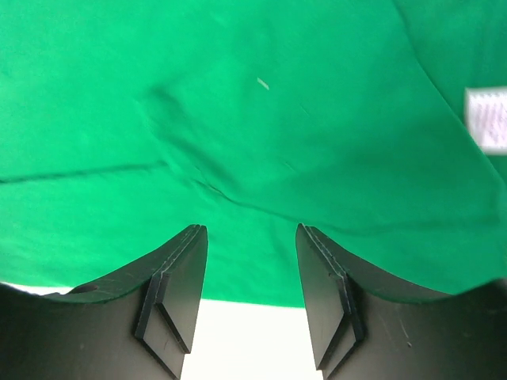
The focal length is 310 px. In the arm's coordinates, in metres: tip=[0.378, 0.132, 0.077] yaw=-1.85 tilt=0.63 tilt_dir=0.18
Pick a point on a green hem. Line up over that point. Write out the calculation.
Green hem: at (253, 119)
Going straight down, the gripper lands at: (279, 186)
Gap right in the picture: about -0.019 m
Gap up in the picture: about 0.044 m
Picture right, in the arm's axes = (cos(yaw), sin(yaw)) = (cos(-1.85), sin(-1.85)) = (-0.276, -0.961)
Picture up, in the arm's axes = (-sin(yaw), cos(yaw)) = (0.961, -0.276)
Move = gap right * picture right + gap up * picture up = -0.019 * (-0.276, -0.961) + 0.044 * (0.961, -0.276) = (0.048, 0.006) m
Target = tip + move = (0.378, 0.132) + (0.048, 0.006) = (0.426, 0.138) m
Length of the move = sqrt(0.048^2 + 0.006^2) = 0.048 m
Already lined up (within 0.02 m)? 0.048 >= 0.02, so no
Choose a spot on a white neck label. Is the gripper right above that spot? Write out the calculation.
White neck label: at (485, 119)
Going straight down, the gripper lands at: (279, 186)
Gap right in the picture: about 0.112 m
Gap up in the picture: about 0.049 m
Picture right, in the arm's axes = (cos(yaw), sin(yaw)) = (cos(-1.85), sin(-1.85)) = (-0.276, -0.961)
Picture up, in the arm's axes = (-sin(yaw), cos(yaw)) = (0.961, -0.276)
Move = gap right * picture right + gap up * picture up = 0.112 * (-0.276, -0.961) + 0.049 * (0.961, -0.276) = (0.016, -0.121) m
Target = tip + move = (0.378, 0.132) + (0.016, -0.121) = (0.394, 0.011) m
Length of the move = sqrt(0.016^2 + (-0.121)^2) = 0.122 m
Lined up (within 0.02 m)? 0.122 >= 0.02, so no
